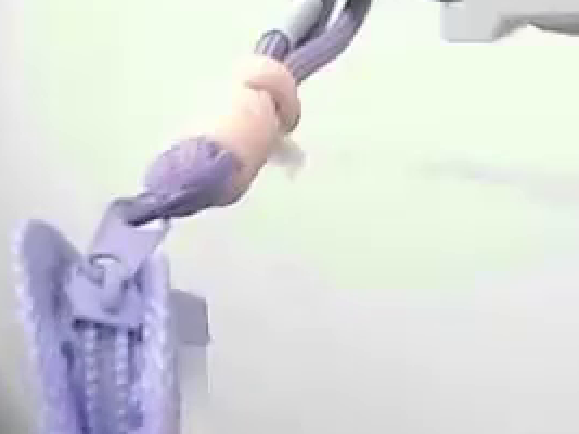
Query: The spot at 298,215 — depth (cm)? Roughly is fine.
Result: The camera sees the spot at 298,215 at a depth of 105 cm.
Query: How long would a straight line from the spot at 387,296 to the spot at 358,209 be (cm)? Roughly is fine.
Result: The estimated distance from the spot at 358,209 to the spot at 387,296 is 9 cm.
Query: Tell me the distance between the spot at 547,254 and the spot at 430,426. (in cm) Roughly is fine.
Result: The direct distance between the spot at 547,254 and the spot at 430,426 works out to 21 cm.
